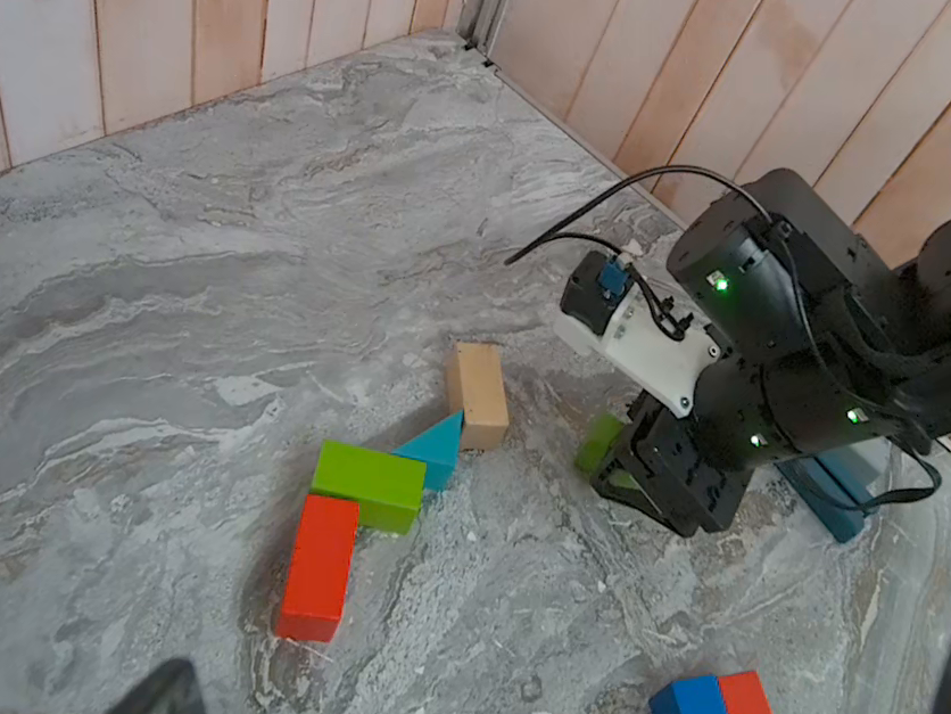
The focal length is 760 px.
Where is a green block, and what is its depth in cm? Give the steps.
Position in the image: (373, 478)
Endpoints: (315, 477), (421, 499)
Span in the image = sqrt((421 - 315)^2 + (499 - 477)^2) = 108 px
Physical span: about 5.8 cm
Distance = focal length * physical span / span in the image = 760 * 5.8 / 108 = 40.8 cm
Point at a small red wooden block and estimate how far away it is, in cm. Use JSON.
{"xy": [312, 607], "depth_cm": 37.3}
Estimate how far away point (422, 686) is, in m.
0.40
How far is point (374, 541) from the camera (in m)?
0.43
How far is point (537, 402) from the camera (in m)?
0.54
